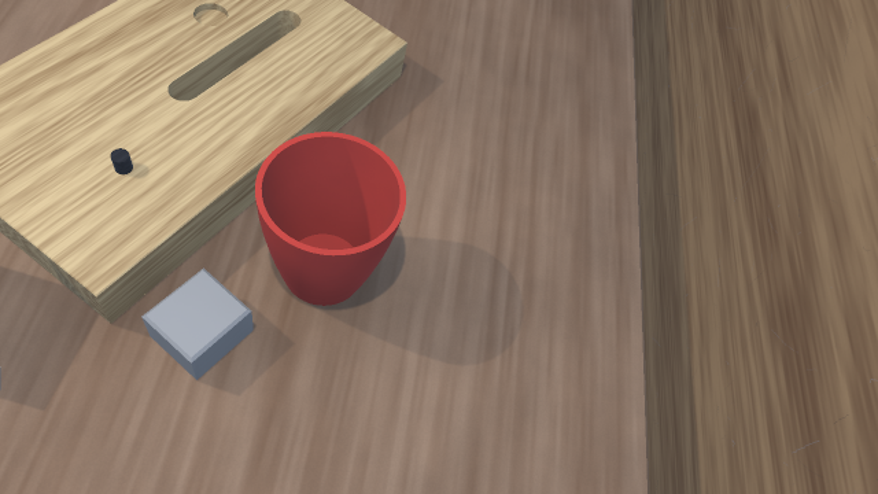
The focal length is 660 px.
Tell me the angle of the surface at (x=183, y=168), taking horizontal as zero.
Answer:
0°
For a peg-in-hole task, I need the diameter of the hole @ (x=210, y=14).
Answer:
1.7cm
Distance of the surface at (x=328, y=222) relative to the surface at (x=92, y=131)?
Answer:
11.3cm
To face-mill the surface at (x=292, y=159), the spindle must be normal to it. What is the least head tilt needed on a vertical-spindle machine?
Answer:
86°
